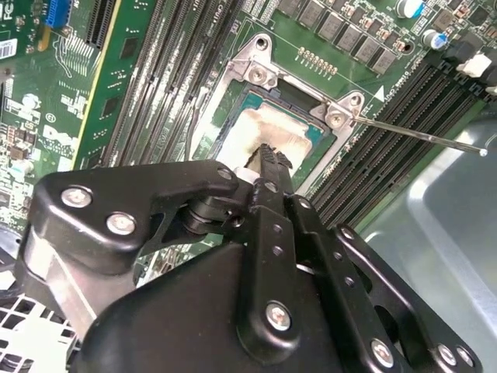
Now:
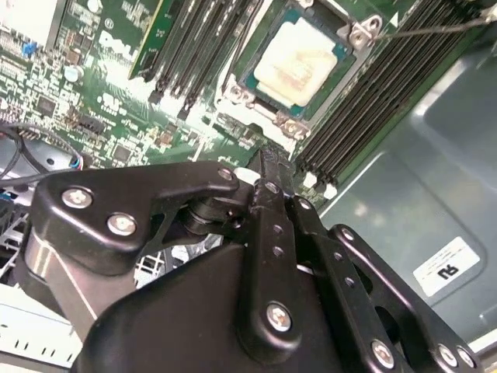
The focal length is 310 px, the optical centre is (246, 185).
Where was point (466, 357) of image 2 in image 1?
on the gripper
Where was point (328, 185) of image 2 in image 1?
hidden
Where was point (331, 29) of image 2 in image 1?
[302, 109]
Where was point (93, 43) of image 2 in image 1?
[37, 137]
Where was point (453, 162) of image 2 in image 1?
[453, 276]
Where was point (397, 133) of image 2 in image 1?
[393, 211]
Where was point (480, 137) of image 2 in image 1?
[487, 249]
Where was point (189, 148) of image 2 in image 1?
hidden
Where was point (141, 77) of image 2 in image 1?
hidden
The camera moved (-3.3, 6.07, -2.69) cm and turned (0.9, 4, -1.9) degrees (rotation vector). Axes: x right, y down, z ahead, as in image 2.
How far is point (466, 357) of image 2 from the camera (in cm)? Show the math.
Match in image 1: it moves with the camera, so can't triangulate
Estimated depth ≈ 8.4 cm
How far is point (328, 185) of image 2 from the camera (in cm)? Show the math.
Match in image 1: hidden, so can't triangulate
Estimated depth ≈ 23.9 cm
